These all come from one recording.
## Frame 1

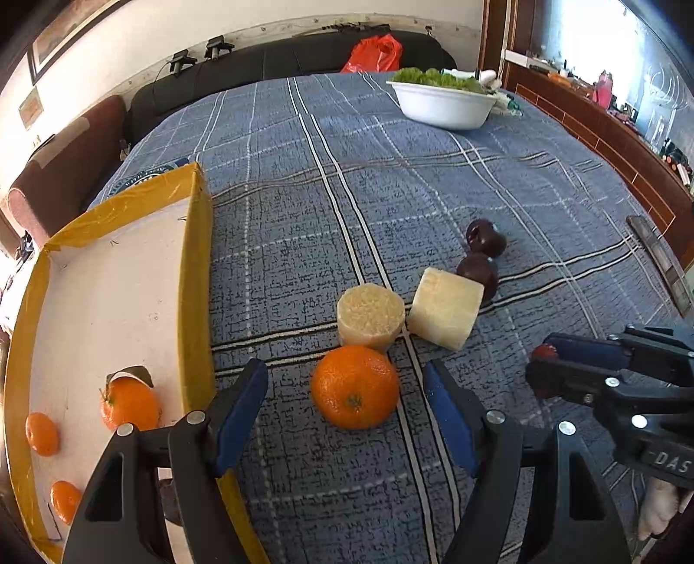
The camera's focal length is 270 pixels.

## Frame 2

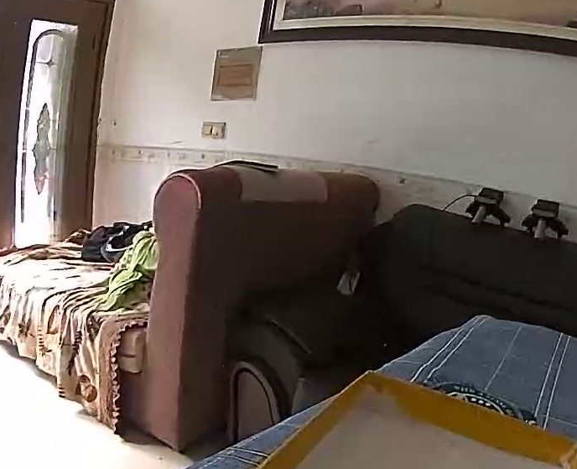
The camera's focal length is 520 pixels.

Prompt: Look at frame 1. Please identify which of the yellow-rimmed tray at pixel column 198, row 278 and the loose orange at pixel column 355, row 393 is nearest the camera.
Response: the loose orange

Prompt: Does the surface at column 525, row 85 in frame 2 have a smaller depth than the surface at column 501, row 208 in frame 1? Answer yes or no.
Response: no

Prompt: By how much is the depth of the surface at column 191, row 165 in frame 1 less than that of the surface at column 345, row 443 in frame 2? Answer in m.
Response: 0.24 m

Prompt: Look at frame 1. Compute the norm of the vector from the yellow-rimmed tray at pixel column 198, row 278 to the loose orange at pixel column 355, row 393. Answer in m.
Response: 0.11 m

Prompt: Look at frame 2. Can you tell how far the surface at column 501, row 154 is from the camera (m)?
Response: 1.88 m

